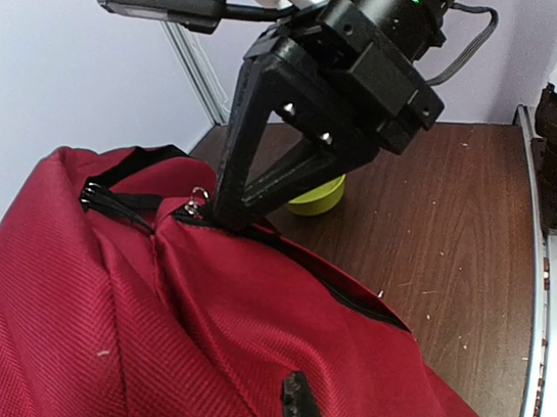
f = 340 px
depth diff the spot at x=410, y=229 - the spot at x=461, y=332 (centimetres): 12
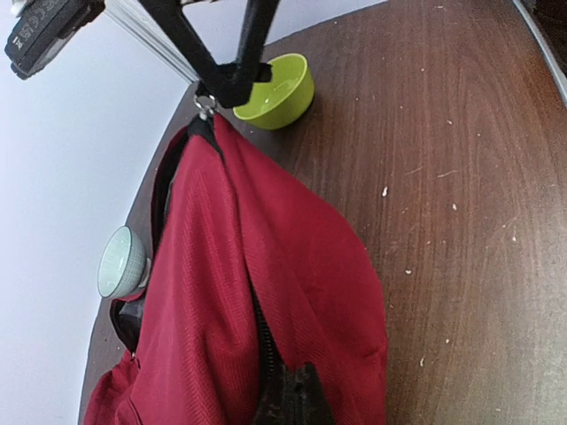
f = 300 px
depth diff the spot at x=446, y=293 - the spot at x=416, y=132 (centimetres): -7
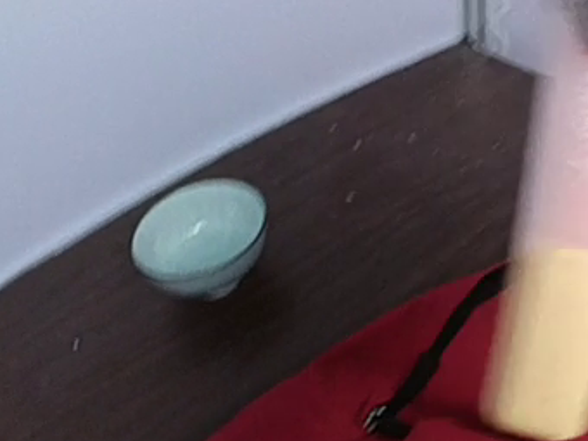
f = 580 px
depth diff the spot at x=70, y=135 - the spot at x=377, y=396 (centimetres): 23
